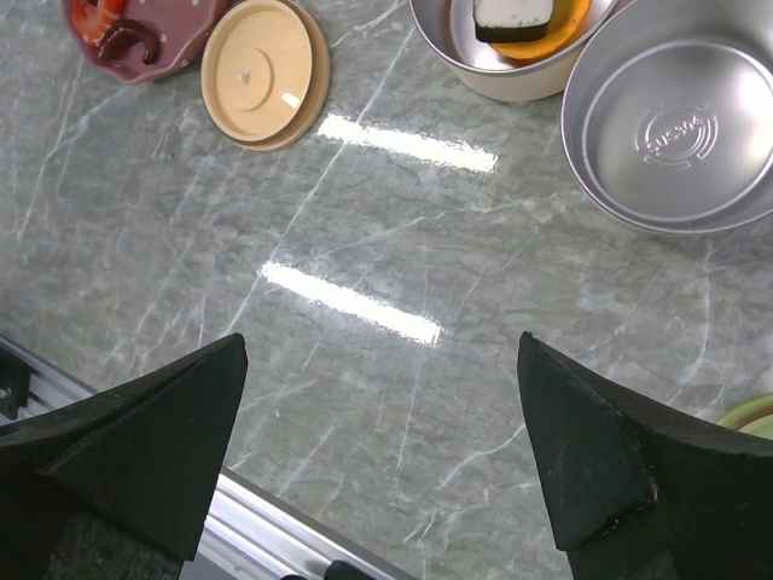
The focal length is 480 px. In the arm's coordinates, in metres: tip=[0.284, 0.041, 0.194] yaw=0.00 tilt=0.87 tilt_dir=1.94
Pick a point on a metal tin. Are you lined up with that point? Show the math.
Metal tin: pixel (667, 117)
Where the gripper would land, going straight down: (500, 295)
Offset right in the image ≈ 0.094 m
Offset up in the image ≈ 0.105 m
Image right, in the arm's axes = (cos(yaw), sin(yaw)) = (cos(0.00), sin(0.00)) = (1.000, 0.000)
Image up, in the arm's axes = (-sin(yaw), cos(yaw)) = (0.000, 1.000)
Move = offset right · image right + offset up · image up = 0.094 · (1.000, 0.000) + 0.105 · (0.000, 1.000) = (0.094, 0.105) m
Target = tip + move = (0.284, 0.041) + (0.094, 0.105) = (0.378, 0.146) m
Distance to move = √(0.094² + 0.105²) = 0.141 m
Lined up (within 0.02 m)? 0.141 ≥ 0.02, so no
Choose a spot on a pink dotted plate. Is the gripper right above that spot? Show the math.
Pink dotted plate: pixel (184, 23)
Where the gripper would land, going straight down: (500, 295)
Offset right in the image ≈ -0.260 m
Offset up in the image ≈ 0.217 m
Image right, in the arm's axes = (cos(yaw), sin(yaw)) = (cos(0.00), sin(0.00)) = (1.000, 0.000)
Image up, in the arm's axes = (-sin(yaw), cos(yaw)) = (0.000, 1.000)
Move = offset right · image right + offset up · image up = -0.260 · (1.000, 0.000) + 0.217 · (0.000, 1.000) = (-0.260, 0.217) m
Target = tip + move = (0.284, 0.041) + (-0.260, 0.217) = (0.024, 0.258) m
Distance to move = √((-0.260)² + 0.217²) = 0.339 m
Lined up (within 0.02 m)? 0.339 ≥ 0.02, so no
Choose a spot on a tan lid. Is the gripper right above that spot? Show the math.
Tan lid: pixel (256, 65)
Where the gripper would land, going straight down: (500, 295)
Offset right in the image ≈ -0.186 m
Offset up in the image ≈ 0.171 m
Image right, in the arm's axes = (cos(yaw), sin(yaw)) = (cos(0.00), sin(0.00)) = (1.000, 0.000)
Image up, in the arm's axes = (-sin(yaw), cos(yaw)) = (0.000, 1.000)
Move = offset right · image right + offset up · image up = -0.186 · (1.000, 0.000) + 0.171 · (0.000, 1.000) = (-0.186, 0.171) m
Target = tip + move = (0.284, 0.041) + (-0.186, 0.171) = (0.098, 0.212) m
Distance to move = √((-0.186)² + 0.171²) = 0.253 m
Lined up (within 0.02 m)? 0.253 ≥ 0.02, so no
